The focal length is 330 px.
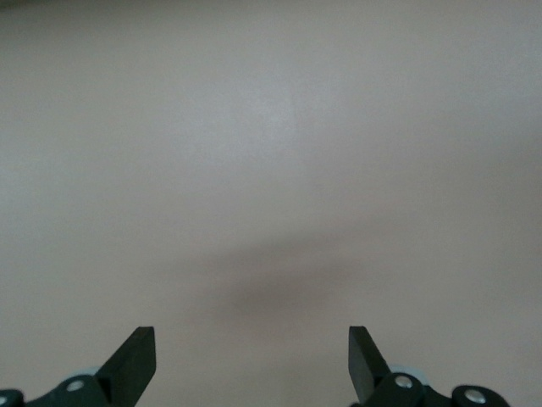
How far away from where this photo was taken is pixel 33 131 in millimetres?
572

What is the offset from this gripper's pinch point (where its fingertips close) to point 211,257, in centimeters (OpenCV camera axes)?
(-10.4, 2.9, 43.6)

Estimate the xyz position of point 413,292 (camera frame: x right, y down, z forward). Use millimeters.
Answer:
(262, 160, 610)

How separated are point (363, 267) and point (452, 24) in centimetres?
44.8

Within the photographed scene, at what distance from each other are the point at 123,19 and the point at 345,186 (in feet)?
1.561

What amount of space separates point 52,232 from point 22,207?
68 millimetres

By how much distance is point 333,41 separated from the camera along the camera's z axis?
0.556 m

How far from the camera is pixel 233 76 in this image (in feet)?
1.846

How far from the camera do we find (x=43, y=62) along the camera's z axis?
0.558m

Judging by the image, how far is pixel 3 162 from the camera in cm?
57.8

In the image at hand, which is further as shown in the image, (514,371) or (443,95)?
(514,371)

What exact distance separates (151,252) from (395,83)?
527 millimetres

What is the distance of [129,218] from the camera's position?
1.941ft

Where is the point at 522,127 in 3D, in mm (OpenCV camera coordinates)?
(439, -141, 575)

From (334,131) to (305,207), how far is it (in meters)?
0.142

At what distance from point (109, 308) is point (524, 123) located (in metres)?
0.824

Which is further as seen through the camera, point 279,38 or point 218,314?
point 218,314

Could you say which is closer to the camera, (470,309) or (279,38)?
(279,38)

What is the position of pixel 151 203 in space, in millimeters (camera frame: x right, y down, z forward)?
(-220, -6, 589)

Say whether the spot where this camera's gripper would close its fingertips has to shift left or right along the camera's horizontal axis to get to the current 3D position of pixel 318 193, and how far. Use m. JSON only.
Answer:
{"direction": "right", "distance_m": 0.091}

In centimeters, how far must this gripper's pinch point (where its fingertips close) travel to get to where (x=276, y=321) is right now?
47.7

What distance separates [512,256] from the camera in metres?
0.603

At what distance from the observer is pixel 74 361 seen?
0.623m

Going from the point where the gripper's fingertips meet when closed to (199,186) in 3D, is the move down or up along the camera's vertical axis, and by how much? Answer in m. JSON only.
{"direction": "up", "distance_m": 0.098}

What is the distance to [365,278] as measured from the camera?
1.990ft
